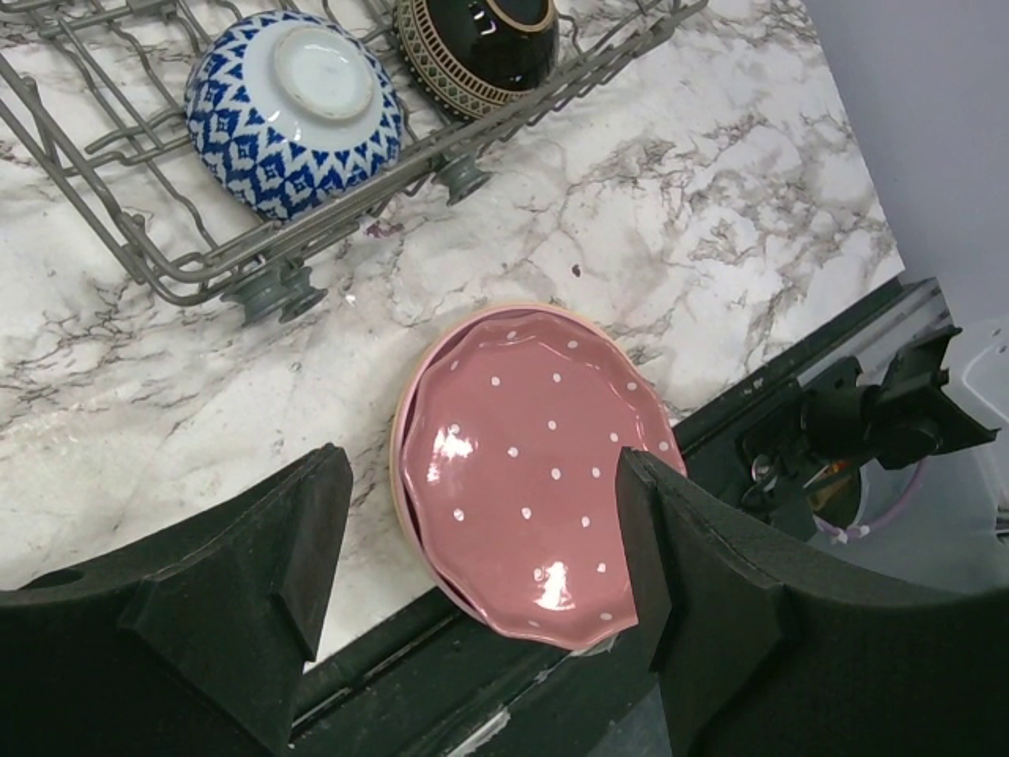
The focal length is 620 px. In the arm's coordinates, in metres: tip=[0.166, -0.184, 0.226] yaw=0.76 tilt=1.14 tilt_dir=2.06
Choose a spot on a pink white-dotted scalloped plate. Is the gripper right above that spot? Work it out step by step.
Pink white-dotted scalloped plate: pixel (524, 413)
Where the gripper would land: (297, 489)
Offset right in the picture: about 0.127 m
Offset up in the picture: about 0.046 m
Picture right, in the arm's axes = (cos(yaw), sin(yaw)) = (cos(0.76), sin(0.76)) = (0.725, 0.689)
Picture up, in the arm's axes = (-sin(yaw), cos(yaw)) = (-0.689, 0.725)
Move = offset right * picture right + offset up * picture up = 0.127 * (0.725, 0.689) + 0.046 * (-0.689, 0.725) = (0.060, 0.121) m
Goal = tip + move = (0.166, -0.184) + (0.060, 0.121) = (0.226, -0.063) m
Distance to move = sqrt(0.060^2 + 0.121^2) = 0.135 m
Lined up (within 0.02 m)? 0.135 >= 0.02, so no
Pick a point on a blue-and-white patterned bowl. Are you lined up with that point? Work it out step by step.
Blue-and-white patterned bowl: pixel (292, 111)
Where the gripper would land: (297, 489)
Offset right in the picture: about -0.027 m
Offset up in the picture: about 0.178 m
Picture right, in the arm's axes = (cos(yaw), sin(yaw)) = (cos(0.76), sin(0.76)) = (0.725, 0.689)
Picture up, in the arm's axes = (-sin(yaw), cos(yaw)) = (-0.689, 0.725)
Move = offset right * picture right + offset up * picture up = -0.027 * (0.725, 0.689) + 0.178 * (-0.689, 0.725) = (-0.142, 0.110) m
Goal = tip + move = (0.166, -0.184) + (-0.142, 0.110) = (0.024, -0.074) m
Distance to move = sqrt((-0.142)^2 + 0.110^2) = 0.180 m
Lined up (within 0.02 m)? 0.180 >= 0.02, so no
